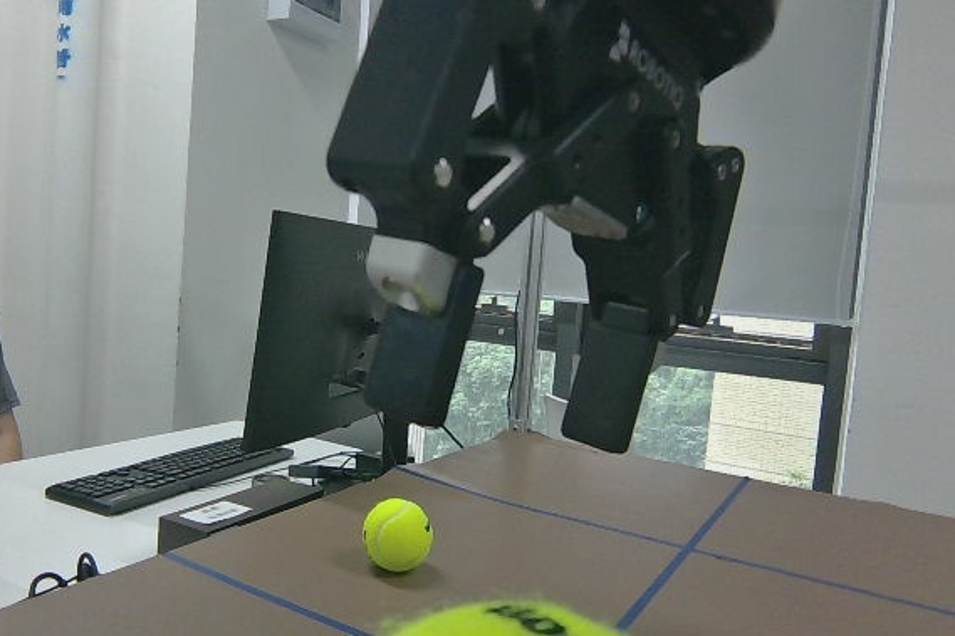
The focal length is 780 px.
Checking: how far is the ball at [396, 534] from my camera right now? ~72.4 cm.
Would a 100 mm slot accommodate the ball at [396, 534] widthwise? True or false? True.
